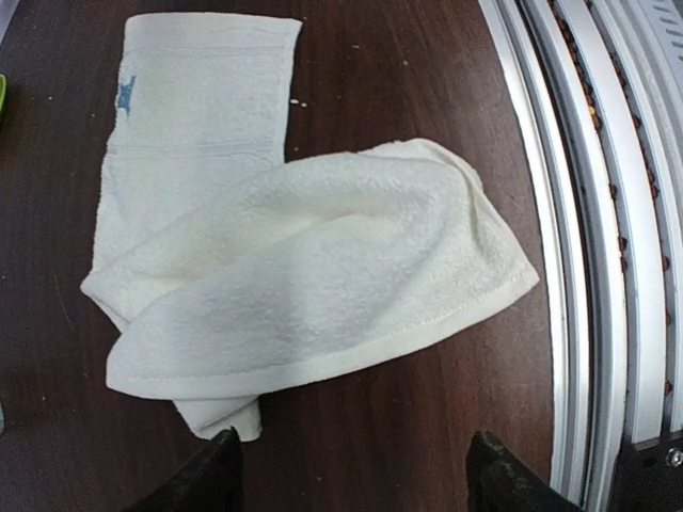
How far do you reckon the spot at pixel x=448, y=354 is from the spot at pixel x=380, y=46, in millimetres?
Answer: 180 millimetres or so.
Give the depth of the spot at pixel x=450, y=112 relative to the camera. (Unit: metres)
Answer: 0.18 metres.
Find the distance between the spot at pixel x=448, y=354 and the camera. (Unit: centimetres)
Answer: Depth: 17 centimetres.
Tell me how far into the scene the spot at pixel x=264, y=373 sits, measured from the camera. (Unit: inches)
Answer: I'd estimate 6 inches.
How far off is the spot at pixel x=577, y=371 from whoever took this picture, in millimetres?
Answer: Roughly 156 millimetres.
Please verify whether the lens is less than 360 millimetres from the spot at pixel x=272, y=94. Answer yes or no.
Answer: yes
